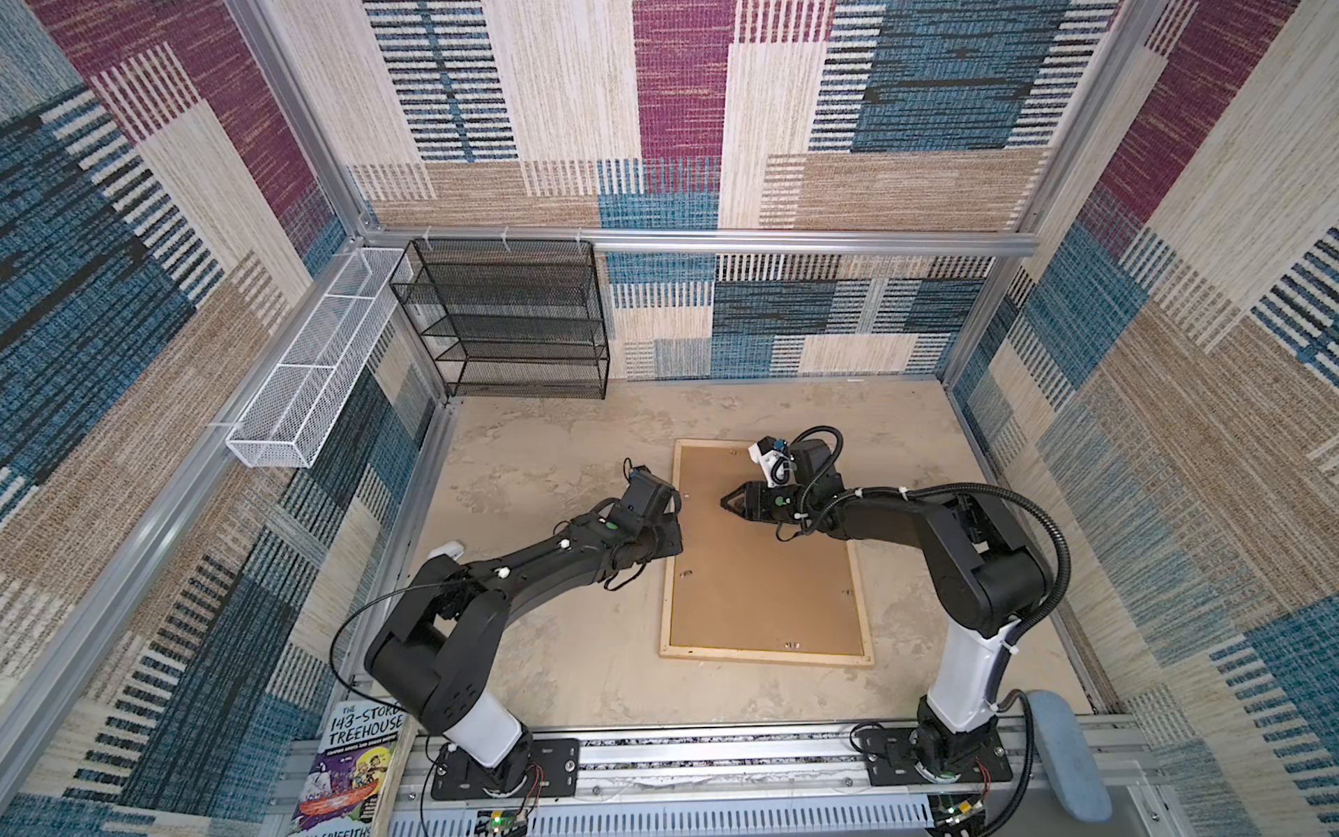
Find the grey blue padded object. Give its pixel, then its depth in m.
(1072, 768), 0.716 m
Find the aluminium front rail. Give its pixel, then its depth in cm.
(1087, 779), 70.9 cm
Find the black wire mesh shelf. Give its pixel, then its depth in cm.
(496, 318), 112.5 cm
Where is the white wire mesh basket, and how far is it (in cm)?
(289, 420), 71.4 cm
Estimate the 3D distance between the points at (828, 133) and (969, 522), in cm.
64.1
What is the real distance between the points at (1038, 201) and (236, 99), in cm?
123.4
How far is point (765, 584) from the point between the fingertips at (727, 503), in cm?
15.8
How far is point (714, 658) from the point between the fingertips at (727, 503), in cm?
26.6
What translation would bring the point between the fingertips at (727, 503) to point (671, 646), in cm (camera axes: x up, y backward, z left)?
-21.0, 13.2, 10.1
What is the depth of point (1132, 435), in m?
0.773
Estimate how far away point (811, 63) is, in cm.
76.9
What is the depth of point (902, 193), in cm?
93.5
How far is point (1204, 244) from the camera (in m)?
0.657
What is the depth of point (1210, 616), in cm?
66.4
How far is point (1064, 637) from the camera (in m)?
0.911
